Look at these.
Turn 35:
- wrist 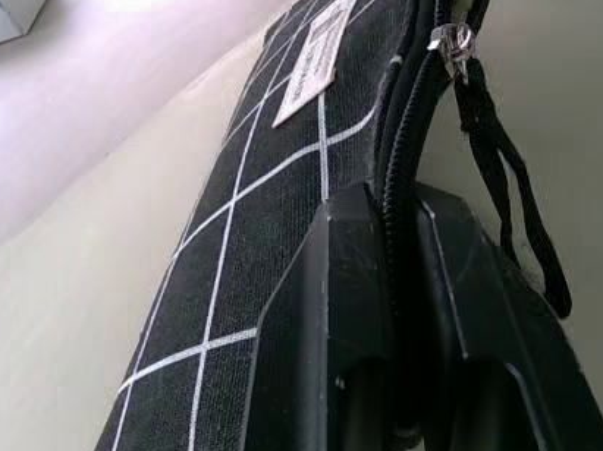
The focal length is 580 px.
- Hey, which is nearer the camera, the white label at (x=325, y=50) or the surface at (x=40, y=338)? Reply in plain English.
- Should be the white label at (x=325, y=50).
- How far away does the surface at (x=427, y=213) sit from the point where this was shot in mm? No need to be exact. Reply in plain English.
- The depth is 77 millimetres.
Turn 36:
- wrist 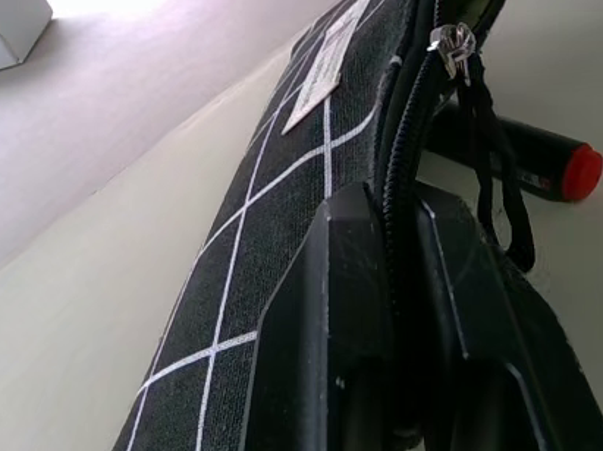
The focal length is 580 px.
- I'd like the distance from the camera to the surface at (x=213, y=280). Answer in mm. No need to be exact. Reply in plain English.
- I'd say 152 millimetres.
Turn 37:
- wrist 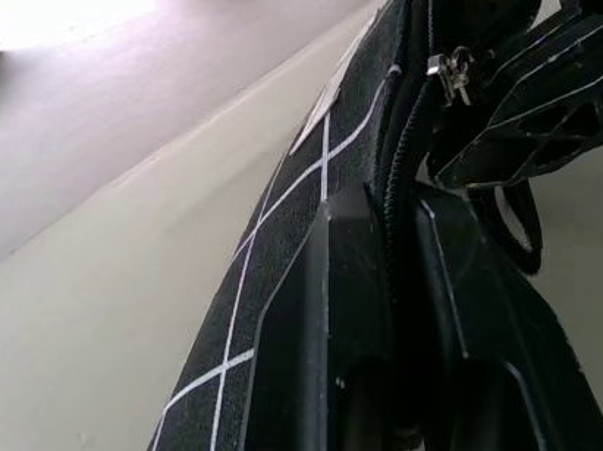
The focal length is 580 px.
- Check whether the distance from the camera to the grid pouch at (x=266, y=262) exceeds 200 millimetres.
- no
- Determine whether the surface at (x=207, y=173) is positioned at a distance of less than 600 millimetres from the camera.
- yes
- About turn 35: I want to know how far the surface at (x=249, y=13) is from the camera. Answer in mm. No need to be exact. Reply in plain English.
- I'd estimate 301 millimetres.
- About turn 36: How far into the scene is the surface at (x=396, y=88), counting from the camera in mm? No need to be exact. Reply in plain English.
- The depth is 101 millimetres.
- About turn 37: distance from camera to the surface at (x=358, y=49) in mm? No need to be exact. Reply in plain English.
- I'd say 133 millimetres.
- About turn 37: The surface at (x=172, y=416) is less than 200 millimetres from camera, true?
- yes
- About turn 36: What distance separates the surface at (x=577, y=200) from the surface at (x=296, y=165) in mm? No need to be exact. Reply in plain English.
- 93 millimetres
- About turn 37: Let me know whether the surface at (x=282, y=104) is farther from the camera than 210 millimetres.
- yes
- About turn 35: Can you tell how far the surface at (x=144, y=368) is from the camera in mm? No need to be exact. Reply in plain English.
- It's about 142 millimetres away.
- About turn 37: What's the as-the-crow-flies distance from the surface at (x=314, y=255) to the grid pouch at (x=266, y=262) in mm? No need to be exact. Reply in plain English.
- roughly 52 millimetres
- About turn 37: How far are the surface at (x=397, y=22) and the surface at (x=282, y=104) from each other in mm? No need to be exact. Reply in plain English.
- Roughly 169 millimetres in a straight line.
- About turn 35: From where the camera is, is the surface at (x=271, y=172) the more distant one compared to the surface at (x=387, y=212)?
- yes
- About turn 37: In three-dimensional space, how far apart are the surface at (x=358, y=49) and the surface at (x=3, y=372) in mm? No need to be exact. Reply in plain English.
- Approximately 161 millimetres.
